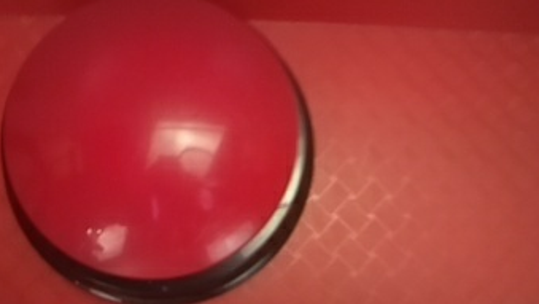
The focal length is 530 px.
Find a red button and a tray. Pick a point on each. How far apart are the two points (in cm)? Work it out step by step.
Red button: pixel (159, 155), depth ~ 11.9 cm
Tray: pixel (498, 101), depth ~ 17.0 cm
Offset in the image plane ~ 10.2 cm
Depth offset = 17.0 - 11.9 = 5.1 cm
Distance = sqrt(offset in the image plane**2 + depth offset**2) = sqrt(10.2**2 + 5.1**2) = 11.4 cm
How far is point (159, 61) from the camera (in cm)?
12.1
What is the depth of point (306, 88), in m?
0.163
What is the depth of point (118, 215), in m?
0.120
